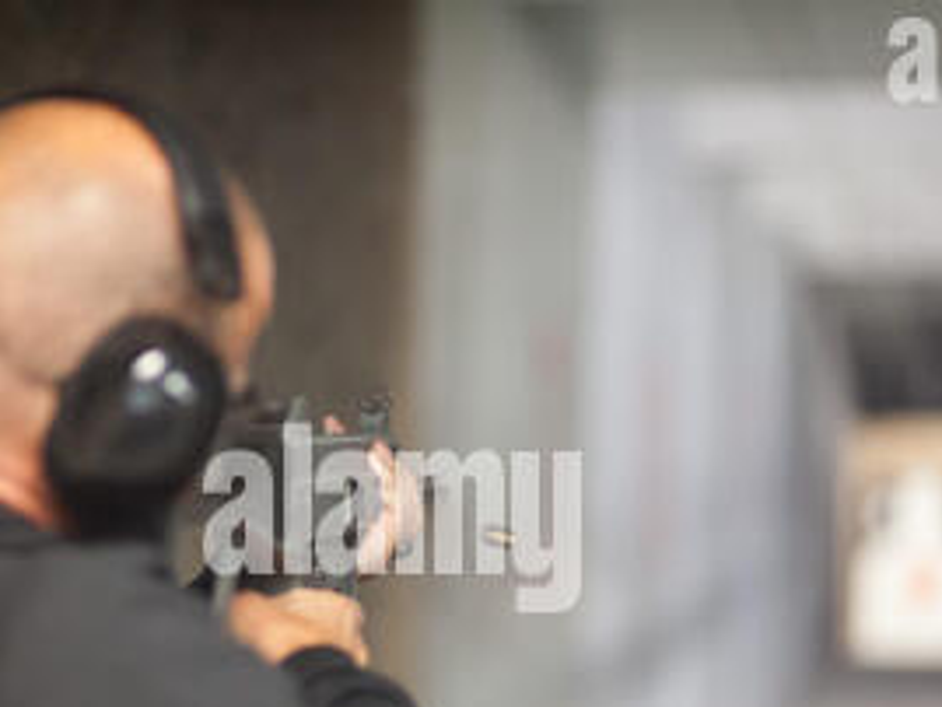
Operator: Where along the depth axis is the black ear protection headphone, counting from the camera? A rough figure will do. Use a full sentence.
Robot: From where the picture was taken, the black ear protection headphone is about 1.5 meters away.
